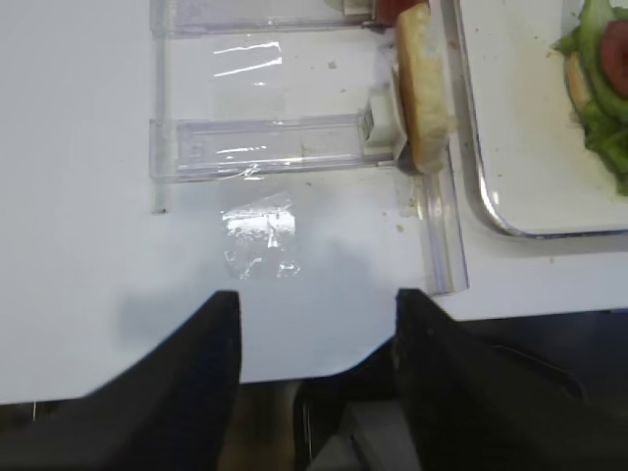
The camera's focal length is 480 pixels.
<question>Which is nearer to us in this shot, point 154,388 or point 275,376?</question>
<answer>Point 154,388.</answer>
<question>How far does point 177,281 lie from the point of view of this shot?</question>
<answer>28.8 cm.</answer>
<question>Is point 558,37 less than 17 cm from the camera? Return a boolean.</question>
<answer>False</answer>
<question>From the camera's point of view, is point 26,201 more than 20 cm away? Return a boolean.</question>
<answer>True</answer>
<question>Distance, point 26,201 to point 333,372?</question>
<answer>21.1 cm.</answer>
<question>What is the distance between the camera and point 573,67?</question>
<answer>31.7 cm.</answer>
<question>What is the true 3D distance from point 275,376 to point 154,388?</question>
<answer>21.5 cm.</answer>
